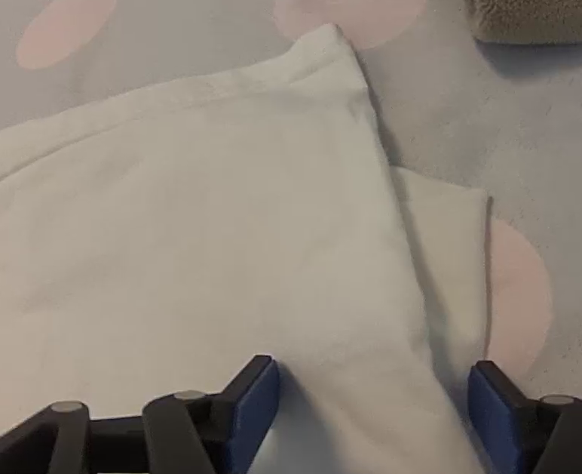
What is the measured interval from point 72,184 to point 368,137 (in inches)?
4.66

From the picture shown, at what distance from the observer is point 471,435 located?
13.8cm

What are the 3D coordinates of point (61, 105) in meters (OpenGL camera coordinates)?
(-0.124, 0.069, -0.278)

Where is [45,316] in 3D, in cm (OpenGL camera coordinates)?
(-10.3, -3.2, -21.8)

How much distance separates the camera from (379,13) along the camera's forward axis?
0.237 m

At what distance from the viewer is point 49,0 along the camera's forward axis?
0.334m

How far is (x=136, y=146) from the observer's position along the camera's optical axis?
21.2 centimetres

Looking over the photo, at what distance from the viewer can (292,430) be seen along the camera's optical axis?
153mm

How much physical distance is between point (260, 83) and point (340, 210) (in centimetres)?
6.8

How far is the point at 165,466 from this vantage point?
7.5cm

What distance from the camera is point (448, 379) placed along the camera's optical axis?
14.8cm

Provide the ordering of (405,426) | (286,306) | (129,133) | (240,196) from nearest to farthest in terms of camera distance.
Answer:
(405,426)
(286,306)
(240,196)
(129,133)

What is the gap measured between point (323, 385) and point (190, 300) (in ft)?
0.179

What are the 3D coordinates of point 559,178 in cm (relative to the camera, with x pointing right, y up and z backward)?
(9.4, 2.1, -18.1)

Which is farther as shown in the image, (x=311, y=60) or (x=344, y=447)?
(x=311, y=60)

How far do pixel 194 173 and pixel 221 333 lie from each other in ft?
0.197

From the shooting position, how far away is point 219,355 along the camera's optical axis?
0.559ft

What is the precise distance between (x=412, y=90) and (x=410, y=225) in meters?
0.063

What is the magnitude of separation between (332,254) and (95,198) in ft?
0.328

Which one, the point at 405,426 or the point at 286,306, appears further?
the point at 286,306

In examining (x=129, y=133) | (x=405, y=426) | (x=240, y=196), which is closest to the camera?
(x=405, y=426)

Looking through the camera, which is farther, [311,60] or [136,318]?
[311,60]

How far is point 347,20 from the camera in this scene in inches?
9.50
